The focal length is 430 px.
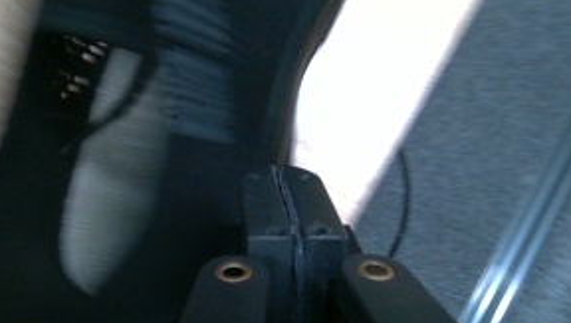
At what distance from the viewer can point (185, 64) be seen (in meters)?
0.21

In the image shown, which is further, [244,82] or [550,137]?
[550,137]

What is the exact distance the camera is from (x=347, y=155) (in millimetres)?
226

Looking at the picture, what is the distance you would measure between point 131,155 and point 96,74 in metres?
0.04

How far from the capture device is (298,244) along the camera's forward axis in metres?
0.08

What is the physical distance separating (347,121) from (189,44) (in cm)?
8.9

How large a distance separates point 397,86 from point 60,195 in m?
0.18

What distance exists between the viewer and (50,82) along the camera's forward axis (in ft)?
0.62

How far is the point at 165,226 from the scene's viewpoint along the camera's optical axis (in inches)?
7.86

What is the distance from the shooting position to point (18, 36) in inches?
7.42

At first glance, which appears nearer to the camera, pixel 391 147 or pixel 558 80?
pixel 391 147

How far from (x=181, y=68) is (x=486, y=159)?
0.93 metres

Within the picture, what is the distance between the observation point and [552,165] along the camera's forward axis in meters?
1.04

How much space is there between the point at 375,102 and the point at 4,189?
0.609ft

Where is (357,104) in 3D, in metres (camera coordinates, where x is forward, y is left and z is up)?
(0.230, -0.037, 0.030)

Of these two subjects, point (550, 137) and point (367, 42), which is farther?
point (550, 137)

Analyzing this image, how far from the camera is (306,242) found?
8.0cm

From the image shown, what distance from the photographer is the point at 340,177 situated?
8.82 inches

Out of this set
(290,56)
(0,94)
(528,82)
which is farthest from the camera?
(528,82)

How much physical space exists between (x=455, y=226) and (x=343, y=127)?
824 millimetres

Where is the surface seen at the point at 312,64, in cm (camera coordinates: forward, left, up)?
(22.6, -1.3, 5.0)

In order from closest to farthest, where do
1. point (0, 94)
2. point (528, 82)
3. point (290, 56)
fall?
point (0, 94) → point (290, 56) → point (528, 82)

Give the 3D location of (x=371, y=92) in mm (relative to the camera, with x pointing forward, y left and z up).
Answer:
(233, -45, 36)
